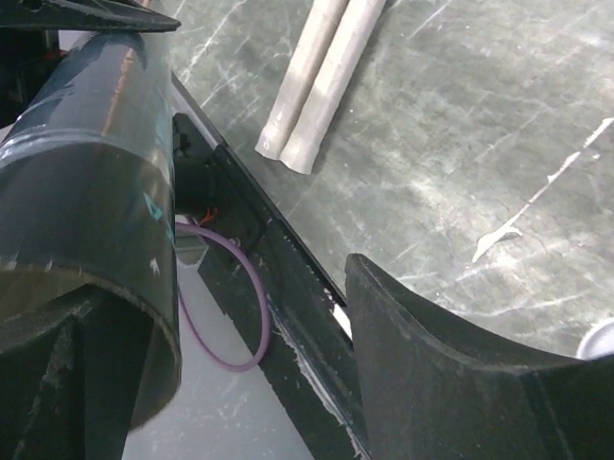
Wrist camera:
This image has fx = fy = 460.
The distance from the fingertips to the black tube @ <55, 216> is 66 millimetres.
